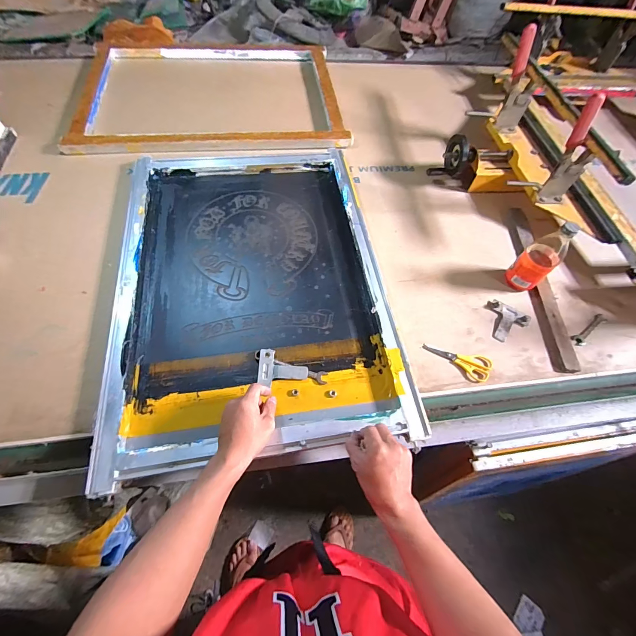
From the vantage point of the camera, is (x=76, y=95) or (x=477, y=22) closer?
(x=76, y=95)

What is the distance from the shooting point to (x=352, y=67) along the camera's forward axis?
1.161m

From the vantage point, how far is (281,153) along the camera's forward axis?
2.884 ft

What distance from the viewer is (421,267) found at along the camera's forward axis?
74.5cm

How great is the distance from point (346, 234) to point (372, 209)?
123 millimetres

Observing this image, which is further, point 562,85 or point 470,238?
point 562,85

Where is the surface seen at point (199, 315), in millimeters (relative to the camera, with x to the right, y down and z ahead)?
(-236, -6, 647)

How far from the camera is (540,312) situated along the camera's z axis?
2.262 ft

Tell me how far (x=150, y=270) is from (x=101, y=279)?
0.096 metres

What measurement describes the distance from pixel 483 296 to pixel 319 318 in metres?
0.367

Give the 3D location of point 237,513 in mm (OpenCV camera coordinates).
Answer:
(-313, 762, 1260)

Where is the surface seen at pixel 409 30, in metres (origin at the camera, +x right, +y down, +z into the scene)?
(0.488, -1.531, 1.726)

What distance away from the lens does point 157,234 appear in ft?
2.423

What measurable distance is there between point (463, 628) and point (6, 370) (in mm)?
787

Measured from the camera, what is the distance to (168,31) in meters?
1.588

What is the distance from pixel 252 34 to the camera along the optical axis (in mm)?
1656

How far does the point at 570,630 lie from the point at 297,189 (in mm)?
1866

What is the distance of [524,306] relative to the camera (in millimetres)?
696

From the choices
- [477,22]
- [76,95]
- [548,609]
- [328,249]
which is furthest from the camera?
[477,22]

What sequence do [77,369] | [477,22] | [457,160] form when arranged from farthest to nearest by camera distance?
1. [477,22]
2. [457,160]
3. [77,369]

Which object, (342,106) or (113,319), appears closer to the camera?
(113,319)

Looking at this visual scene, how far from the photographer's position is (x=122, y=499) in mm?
776

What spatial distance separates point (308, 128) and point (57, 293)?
0.770 metres
